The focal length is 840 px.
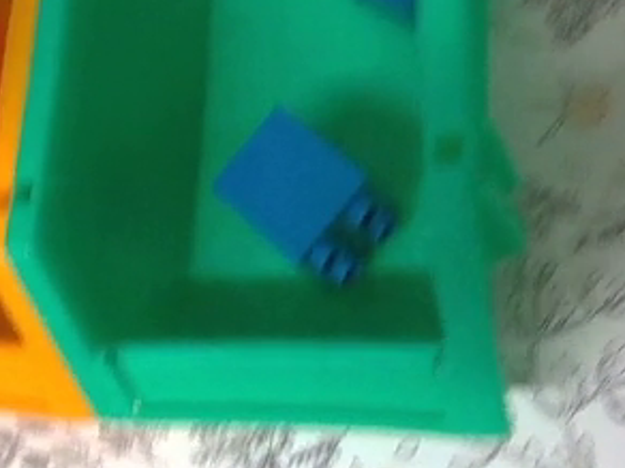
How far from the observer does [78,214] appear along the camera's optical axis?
0.23 meters

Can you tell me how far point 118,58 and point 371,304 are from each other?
0.347 ft

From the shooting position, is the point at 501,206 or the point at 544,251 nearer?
the point at 501,206

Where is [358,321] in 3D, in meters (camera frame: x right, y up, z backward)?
(0.014, -0.026, -0.252)

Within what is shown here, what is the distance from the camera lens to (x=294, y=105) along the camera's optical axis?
28.0cm

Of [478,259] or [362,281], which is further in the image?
[362,281]

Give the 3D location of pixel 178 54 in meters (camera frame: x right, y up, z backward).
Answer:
(-0.045, 0.060, -0.281)

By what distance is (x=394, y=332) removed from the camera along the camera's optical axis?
0.25m

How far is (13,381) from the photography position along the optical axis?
254 mm

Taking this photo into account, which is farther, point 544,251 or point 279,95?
point 279,95

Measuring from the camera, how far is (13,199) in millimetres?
217

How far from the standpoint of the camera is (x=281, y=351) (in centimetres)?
21.3

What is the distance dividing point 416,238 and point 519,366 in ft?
0.16

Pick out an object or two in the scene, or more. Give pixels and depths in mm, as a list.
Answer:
- green bin (283,385): 217 mm

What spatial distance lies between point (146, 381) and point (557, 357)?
0.11 metres

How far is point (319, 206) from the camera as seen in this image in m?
0.23

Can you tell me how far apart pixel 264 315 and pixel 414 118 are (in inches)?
3.04

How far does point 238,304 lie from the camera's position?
26.9 centimetres
